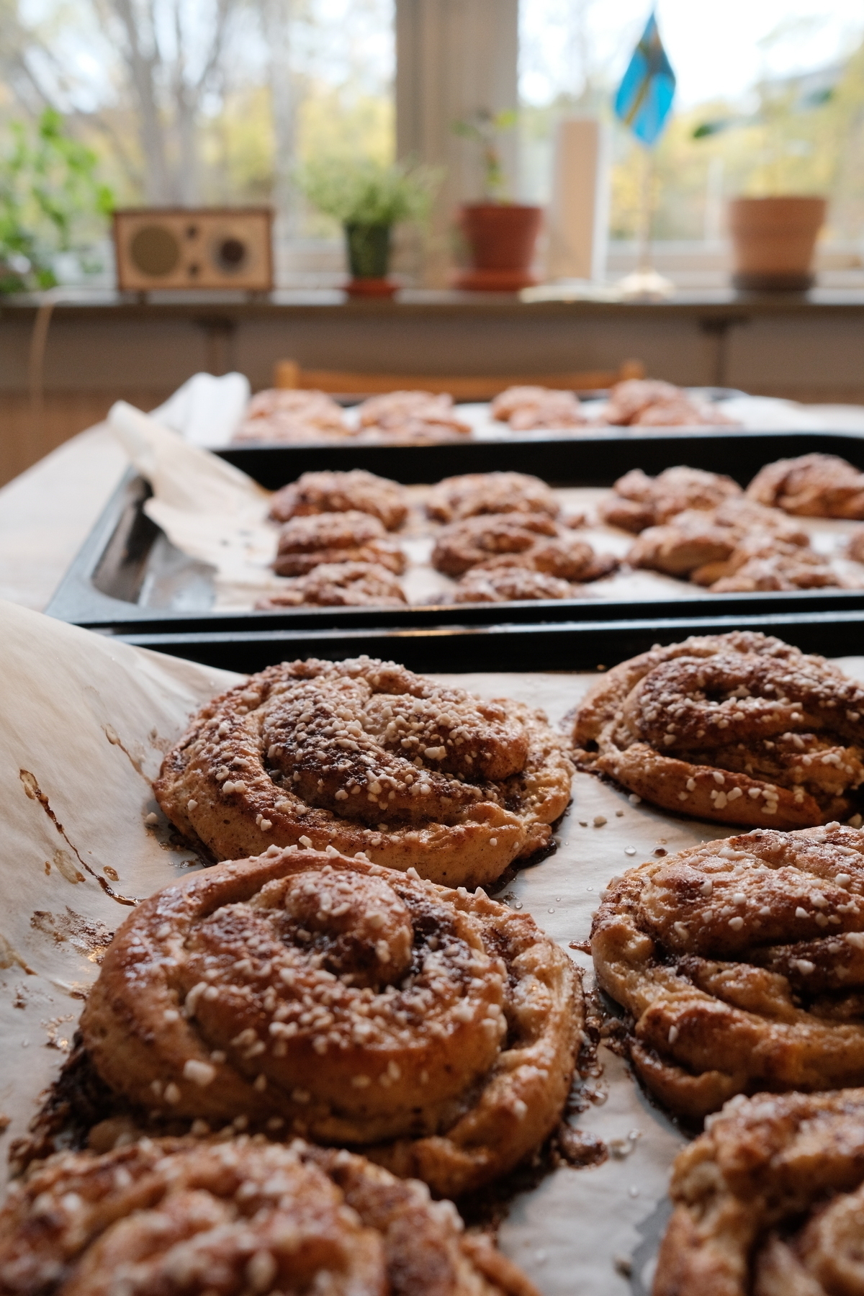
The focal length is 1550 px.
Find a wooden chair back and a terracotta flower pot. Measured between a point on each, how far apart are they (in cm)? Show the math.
Wooden chair back: at (447, 381), depth ≈ 188.9 cm
Terracotta flower pot: at (775, 243), depth ≈ 197.1 cm
Offset in the image plane ≈ 45.8 cm
Depth offset = 197.1 - 188.9 = 8.2 cm
Total distance = √(offset in the image plane² + depth offset²) = √(45.8² + 8.2²) = 46.5 cm
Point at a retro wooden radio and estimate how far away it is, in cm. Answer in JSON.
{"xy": [194, 248], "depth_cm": 191.5}
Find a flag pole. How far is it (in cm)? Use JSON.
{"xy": [645, 126], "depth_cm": 185.5}
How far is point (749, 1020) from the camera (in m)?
0.90
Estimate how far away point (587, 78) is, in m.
2.09
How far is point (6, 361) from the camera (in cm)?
199.0
